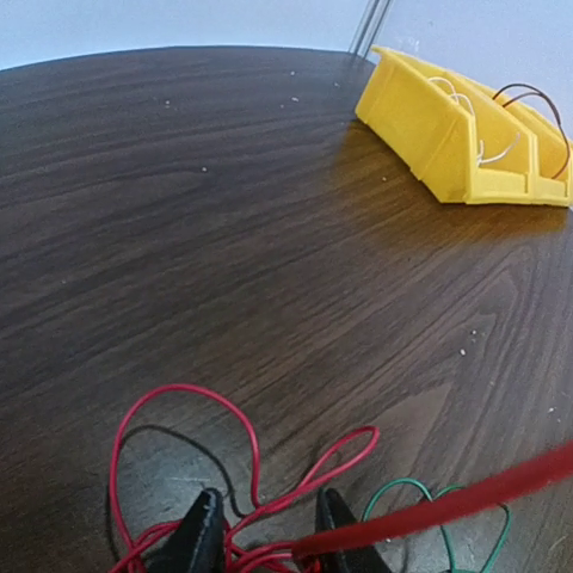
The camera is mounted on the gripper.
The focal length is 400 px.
Prompt: Can you see if the yellow bin seen at <407, 104> is left of the fingertips? Reply YES or NO.
Response: NO.

Prompt: In the image, to point at the yellow bin seen at <407, 104>, up or down for the end effector?
Response: Shift up.

Prompt: Estimate how much forward motion is left before the fingertips come level with the yellow bin seen at <407, 104>. (Unit: centimeters)
Response: 29.5 cm.

